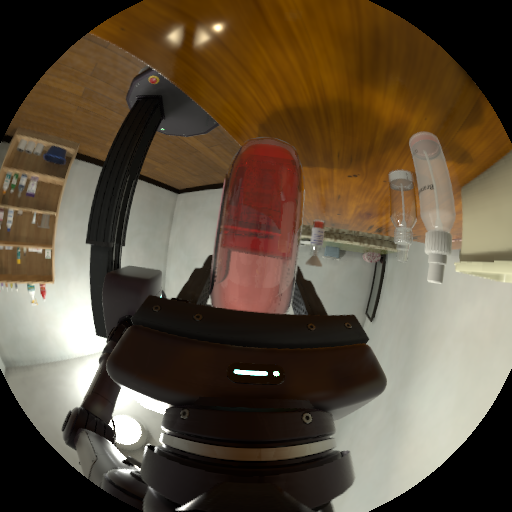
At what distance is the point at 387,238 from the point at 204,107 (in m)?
1.174

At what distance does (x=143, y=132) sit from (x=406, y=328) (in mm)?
1486

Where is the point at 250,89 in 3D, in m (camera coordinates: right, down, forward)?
(-0.004, -0.119, 0.078)

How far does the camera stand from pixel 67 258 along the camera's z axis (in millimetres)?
1060

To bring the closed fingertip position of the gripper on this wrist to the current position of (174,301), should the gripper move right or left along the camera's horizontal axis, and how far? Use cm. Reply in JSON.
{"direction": "left", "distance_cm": 3.6}

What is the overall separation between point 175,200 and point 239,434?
9.809ft

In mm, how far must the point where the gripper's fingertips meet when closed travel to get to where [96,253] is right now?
618

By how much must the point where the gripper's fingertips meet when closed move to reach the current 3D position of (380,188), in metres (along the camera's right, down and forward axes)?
(0.178, -0.107, 0.015)

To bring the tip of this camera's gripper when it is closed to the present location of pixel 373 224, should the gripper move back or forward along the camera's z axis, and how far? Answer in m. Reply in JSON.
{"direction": "forward", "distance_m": 0.190}

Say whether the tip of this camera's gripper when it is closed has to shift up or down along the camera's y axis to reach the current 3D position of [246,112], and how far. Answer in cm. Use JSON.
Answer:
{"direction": "up", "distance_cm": 13.2}

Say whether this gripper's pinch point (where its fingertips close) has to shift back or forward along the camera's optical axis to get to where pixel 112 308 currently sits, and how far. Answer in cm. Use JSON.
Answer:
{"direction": "forward", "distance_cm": 21.6}

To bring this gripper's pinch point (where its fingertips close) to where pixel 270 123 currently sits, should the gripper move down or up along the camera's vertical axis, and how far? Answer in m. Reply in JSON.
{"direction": "up", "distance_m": 0.129}

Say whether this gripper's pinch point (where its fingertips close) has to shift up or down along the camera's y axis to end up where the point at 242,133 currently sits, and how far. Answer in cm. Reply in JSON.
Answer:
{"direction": "up", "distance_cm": 13.4}

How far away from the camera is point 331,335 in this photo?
6.4 cm

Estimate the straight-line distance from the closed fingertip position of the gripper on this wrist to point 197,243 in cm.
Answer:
225.1

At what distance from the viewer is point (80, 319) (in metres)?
1.193

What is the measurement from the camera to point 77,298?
118.5cm

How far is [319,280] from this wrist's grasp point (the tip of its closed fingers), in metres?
1.556

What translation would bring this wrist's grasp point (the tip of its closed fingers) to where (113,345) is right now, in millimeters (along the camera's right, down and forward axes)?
(-342, 205, 99)

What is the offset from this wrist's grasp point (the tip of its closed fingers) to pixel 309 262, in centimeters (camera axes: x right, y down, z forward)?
(14.9, 0.6, 28.0)
